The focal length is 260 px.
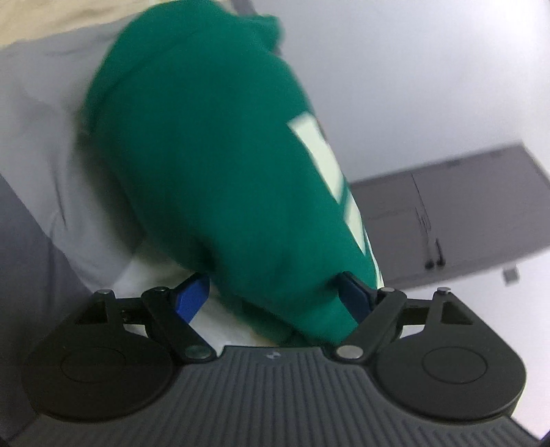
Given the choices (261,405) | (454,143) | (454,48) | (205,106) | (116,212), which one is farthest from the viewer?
(454,143)

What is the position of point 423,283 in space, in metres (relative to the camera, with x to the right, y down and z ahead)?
(0.751, 0.331, 1.156)

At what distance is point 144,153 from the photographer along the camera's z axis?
9.7 cm

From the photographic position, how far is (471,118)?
4.322 feet

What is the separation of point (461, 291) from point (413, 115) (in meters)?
1.118

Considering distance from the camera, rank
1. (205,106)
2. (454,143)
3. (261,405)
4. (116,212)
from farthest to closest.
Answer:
(454,143) → (116,212) → (205,106) → (261,405)

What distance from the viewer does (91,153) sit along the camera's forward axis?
0.122 meters

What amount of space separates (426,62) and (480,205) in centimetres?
94.4

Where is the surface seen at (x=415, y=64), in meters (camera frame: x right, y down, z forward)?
(0.822, -0.929, 1.177)

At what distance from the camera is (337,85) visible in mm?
1386

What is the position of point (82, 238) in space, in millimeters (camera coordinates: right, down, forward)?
(-105, 10, 109)

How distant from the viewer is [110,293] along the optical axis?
0.275ft

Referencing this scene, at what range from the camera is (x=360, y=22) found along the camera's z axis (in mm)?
1066

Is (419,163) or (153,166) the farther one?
(419,163)

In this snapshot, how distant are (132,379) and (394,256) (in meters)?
1.488

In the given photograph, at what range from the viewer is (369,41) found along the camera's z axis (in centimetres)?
114.4

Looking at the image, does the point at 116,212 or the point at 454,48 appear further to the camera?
the point at 454,48

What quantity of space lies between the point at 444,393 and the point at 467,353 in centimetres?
1.7

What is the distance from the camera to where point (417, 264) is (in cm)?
124.6

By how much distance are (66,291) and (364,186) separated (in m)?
1.901

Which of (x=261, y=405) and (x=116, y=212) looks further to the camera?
(x=116, y=212)

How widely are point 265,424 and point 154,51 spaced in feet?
0.428

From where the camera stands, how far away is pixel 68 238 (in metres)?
0.101
